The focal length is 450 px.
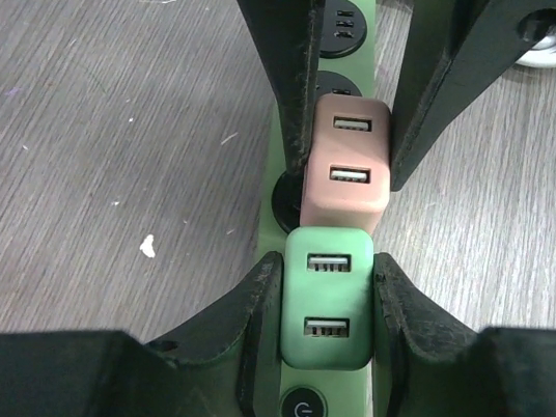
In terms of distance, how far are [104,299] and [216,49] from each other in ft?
0.46

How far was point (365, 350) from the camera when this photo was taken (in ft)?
0.39

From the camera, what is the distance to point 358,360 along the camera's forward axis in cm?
11.8

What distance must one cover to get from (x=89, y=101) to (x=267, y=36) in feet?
0.56

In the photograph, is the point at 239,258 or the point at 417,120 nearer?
the point at 417,120

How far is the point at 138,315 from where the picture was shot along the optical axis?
202 mm

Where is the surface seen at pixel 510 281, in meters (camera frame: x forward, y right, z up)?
(0.196, 0.108, -0.034)

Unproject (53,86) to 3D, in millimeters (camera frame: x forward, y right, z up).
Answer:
(244, -114, 63)

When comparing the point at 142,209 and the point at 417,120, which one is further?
the point at 142,209

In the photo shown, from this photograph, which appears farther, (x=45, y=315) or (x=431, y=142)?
(x=45, y=315)

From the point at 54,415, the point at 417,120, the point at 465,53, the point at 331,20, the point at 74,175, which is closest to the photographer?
the point at 54,415

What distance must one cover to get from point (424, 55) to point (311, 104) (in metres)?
0.03

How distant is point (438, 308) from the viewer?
0.09 meters

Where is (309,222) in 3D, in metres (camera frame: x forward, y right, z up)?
(0.140, 0.010, -0.004)

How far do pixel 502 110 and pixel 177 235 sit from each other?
0.18 m

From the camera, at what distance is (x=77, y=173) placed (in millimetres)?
227

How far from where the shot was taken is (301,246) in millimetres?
129

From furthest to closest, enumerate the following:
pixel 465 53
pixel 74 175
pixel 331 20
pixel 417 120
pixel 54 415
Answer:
pixel 74 175 → pixel 331 20 → pixel 417 120 → pixel 465 53 → pixel 54 415

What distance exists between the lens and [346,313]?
0.12m

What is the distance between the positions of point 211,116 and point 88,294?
101 mm

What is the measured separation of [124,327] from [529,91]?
23.4 centimetres

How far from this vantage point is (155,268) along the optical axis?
0.21 metres

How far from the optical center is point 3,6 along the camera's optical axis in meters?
0.26
